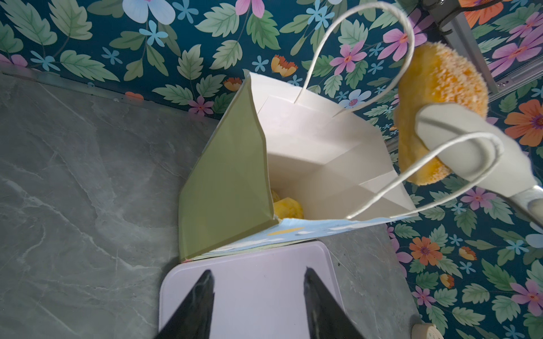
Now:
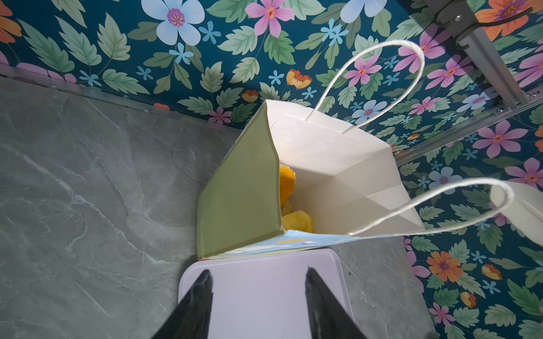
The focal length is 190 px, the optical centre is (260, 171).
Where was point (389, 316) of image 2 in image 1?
[377, 303]
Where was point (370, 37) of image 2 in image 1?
[356, 21]
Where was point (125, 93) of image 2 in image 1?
[90, 79]
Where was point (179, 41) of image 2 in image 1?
[150, 19]
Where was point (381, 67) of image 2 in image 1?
[366, 54]
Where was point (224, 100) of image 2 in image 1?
[205, 89]
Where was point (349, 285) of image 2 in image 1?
[339, 276]
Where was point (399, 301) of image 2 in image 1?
[386, 288]
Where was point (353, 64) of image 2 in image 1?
[339, 51]
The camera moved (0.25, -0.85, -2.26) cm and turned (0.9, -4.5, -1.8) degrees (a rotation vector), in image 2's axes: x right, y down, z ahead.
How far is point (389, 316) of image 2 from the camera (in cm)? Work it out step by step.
In image 1: (377, 303)
Lens distortion: small, but non-square pixels can throw off triangulation
Depth by eye ≈ 50.9 cm
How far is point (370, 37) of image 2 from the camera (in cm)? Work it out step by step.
In image 1: (356, 21)
Lens distortion: small, but non-square pixels can throw off triangulation
Depth by eye ≈ 35.4 cm
